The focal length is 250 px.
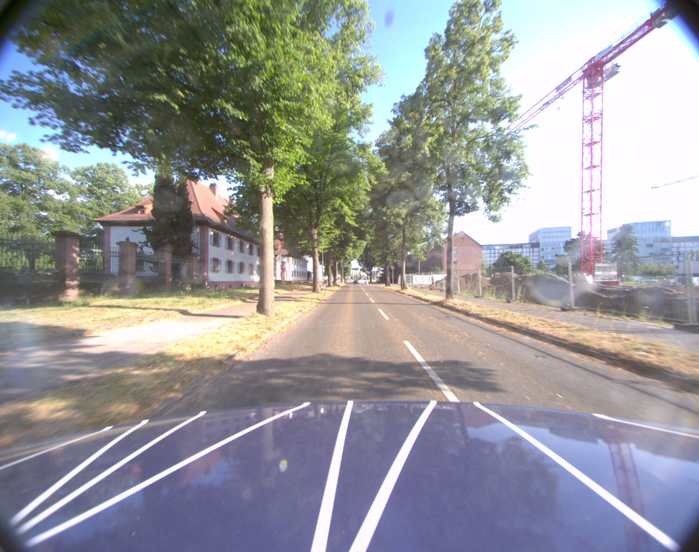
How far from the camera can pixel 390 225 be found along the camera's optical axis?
2220cm

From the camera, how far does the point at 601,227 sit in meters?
46.3

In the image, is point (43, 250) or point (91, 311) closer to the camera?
point (91, 311)

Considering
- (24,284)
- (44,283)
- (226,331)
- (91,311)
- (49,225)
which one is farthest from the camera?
(49,225)

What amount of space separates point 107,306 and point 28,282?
7.93m

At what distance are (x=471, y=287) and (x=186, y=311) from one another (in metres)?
37.3

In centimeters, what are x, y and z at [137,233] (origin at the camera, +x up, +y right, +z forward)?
(468, -2219, 2554)

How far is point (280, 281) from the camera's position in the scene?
48259 millimetres

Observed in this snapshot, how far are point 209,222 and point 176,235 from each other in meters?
4.22

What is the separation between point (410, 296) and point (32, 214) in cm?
3813

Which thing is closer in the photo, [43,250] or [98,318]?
[98,318]

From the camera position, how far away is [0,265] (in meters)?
10.8

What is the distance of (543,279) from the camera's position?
24.4 metres

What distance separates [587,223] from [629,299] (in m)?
41.6

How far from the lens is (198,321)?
8.69m

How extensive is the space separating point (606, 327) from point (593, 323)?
0.99m

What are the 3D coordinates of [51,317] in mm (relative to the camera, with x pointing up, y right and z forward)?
(-1310, -10131, 8320)

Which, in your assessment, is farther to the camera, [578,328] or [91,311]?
[91,311]

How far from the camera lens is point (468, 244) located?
59847 mm

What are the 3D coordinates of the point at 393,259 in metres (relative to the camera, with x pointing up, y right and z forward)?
(2.99, 6.73, 39.07)

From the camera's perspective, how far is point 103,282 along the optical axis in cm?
1650

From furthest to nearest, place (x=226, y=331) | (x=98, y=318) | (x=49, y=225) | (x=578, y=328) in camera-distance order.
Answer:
(x=49, y=225) → (x=98, y=318) → (x=578, y=328) → (x=226, y=331)

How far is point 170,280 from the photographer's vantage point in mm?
20524
